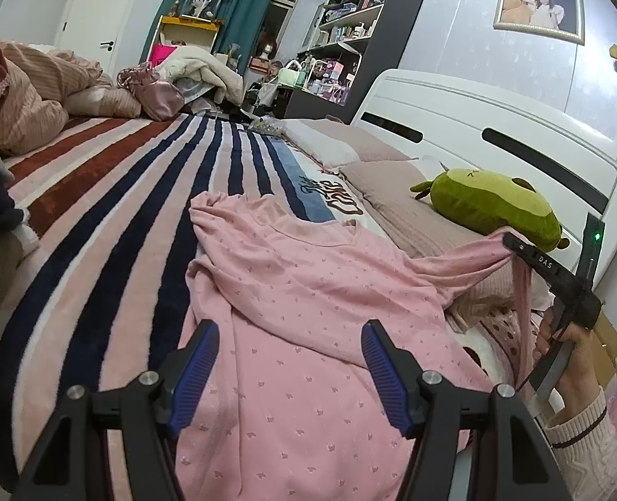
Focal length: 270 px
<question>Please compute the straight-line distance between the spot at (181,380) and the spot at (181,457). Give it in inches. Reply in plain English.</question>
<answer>The real-world distance between the spot at (181,380) and the spot at (181,457) is approximately 4.1 inches.</answer>
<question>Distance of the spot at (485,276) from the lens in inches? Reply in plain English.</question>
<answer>The distance between the lens and the spot at (485,276) is 13.5 inches.</answer>
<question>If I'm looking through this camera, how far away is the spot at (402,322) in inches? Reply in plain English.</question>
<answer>The estimated depth of the spot at (402,322) from the camera is 12.7 inches.</answer>
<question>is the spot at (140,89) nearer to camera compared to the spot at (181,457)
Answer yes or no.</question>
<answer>No</answer>
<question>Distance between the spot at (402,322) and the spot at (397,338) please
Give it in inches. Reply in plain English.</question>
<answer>The estimated distance from the spot at (397,338) to the spot at (402,322) is 1.3 inches.</answer>
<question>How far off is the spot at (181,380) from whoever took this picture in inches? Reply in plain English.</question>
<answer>The distance from the camera to the spot at (181,380) is 2.8 inches.</answer>
